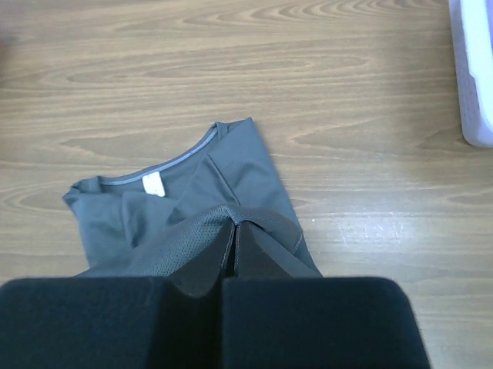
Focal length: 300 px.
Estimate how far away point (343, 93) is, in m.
0.348
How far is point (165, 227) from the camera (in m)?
0.339
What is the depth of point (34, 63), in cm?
42.0
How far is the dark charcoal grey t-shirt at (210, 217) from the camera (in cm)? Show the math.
Actual size ≈ 23.5 cm
Opposite edges: (89, 264), (284, 189)
Size in pixels = √((284 - 89)² + (264 - 189)²) = 209 px
Depth = focal length × actual size / size in pixels = 300 × 23.5 / 209 = 33.7 cm
